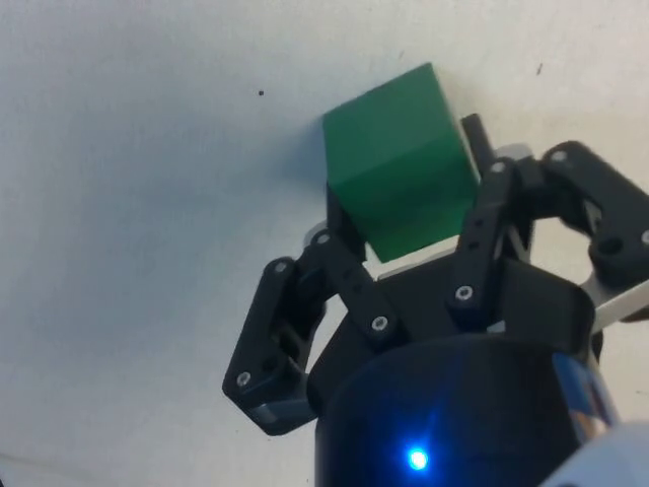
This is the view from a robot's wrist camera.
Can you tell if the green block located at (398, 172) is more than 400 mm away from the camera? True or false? false
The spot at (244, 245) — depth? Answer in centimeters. 31.3 cm
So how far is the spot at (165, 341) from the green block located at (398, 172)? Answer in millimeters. 203 mm
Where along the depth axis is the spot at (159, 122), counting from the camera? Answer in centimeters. 26.2 cm
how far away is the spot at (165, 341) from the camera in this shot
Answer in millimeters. 365 mm
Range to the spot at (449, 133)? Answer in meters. 0.216 m
